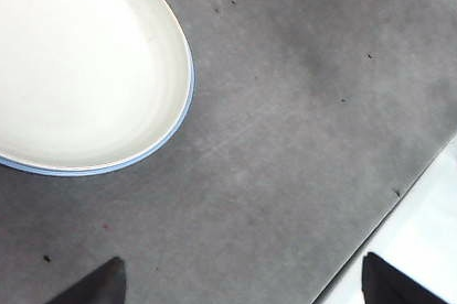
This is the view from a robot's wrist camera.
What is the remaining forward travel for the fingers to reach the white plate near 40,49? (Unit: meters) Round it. 0.28 m
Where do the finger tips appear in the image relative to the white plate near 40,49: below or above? Below
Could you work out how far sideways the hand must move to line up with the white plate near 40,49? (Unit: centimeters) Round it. Left: 16 cm
